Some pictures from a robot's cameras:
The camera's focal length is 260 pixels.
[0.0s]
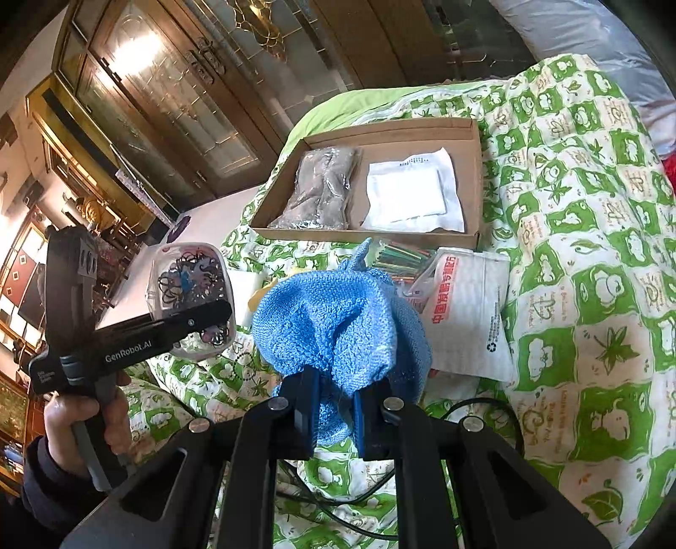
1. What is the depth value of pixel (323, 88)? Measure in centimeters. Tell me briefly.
It's 95.4 cm away.
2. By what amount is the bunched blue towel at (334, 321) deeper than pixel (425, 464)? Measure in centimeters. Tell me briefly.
That's about 4.3 cm.
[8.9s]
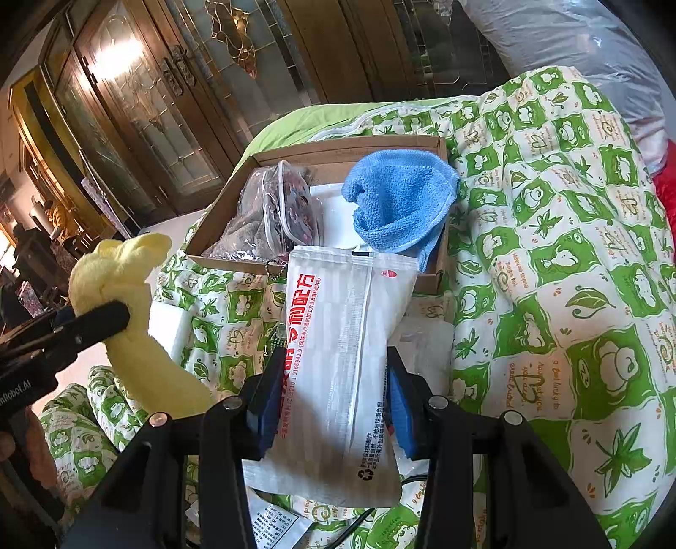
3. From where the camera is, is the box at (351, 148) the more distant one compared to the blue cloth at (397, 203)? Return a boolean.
True
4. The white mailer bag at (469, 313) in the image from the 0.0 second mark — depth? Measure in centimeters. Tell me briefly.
It's about 16.0 cm away.
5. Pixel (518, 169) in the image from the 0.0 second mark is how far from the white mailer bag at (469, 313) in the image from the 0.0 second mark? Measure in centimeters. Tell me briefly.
Approximately 21.5 cm.
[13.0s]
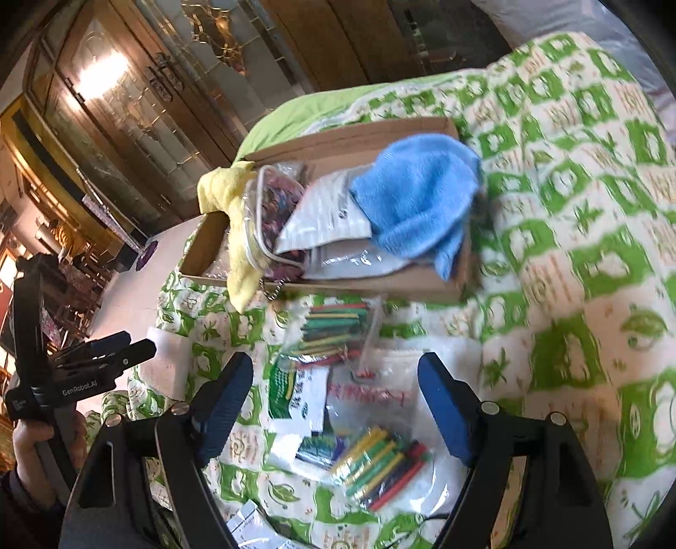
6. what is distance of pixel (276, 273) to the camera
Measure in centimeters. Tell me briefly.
Maybe 20.7 cm.
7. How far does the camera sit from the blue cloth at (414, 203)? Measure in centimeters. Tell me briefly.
The blue cloth at (414, 203) sits about 17.2 cm away.
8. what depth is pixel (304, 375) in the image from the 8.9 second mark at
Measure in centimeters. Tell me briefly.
9.9 cm, roughly.
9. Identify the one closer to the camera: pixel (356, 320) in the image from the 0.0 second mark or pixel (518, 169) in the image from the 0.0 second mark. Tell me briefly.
Pixel (356, 320) in the image from the 0.0 second mark, it seems.
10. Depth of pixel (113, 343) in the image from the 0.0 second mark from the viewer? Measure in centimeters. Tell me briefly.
Estimated at 10.7 cm.
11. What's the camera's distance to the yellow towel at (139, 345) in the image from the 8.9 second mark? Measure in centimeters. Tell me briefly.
Its depth is about 12.6 cm.
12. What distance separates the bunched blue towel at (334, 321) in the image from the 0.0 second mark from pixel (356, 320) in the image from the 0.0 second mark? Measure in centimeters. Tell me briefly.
I'd say 0.8 cm.
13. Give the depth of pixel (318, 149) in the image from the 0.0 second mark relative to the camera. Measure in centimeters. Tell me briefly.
Roughly 39.5 cm.
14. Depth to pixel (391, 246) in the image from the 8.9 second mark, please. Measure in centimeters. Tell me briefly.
Estimated at 21.0 cm.
